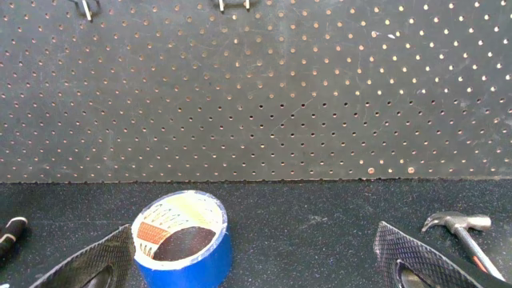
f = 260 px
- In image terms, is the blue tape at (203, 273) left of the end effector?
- Yep.
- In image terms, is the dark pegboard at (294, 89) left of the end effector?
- Nope.
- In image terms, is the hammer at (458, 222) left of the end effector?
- Nope.
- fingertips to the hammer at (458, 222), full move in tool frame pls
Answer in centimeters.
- Right: 20.4 centimeters, down: 12.0 centimeters and forward: 12.6 centimeters.
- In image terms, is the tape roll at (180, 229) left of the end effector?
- Yep.
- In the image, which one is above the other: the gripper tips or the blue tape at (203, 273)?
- The gripper tips.
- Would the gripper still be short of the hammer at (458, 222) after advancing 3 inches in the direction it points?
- Yep.
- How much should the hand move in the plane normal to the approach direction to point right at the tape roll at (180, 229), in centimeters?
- Left: 8.7 centimeters and down: 14.9 centimeters.
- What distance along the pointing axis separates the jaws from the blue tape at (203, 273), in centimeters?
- 6.6 centimeters.
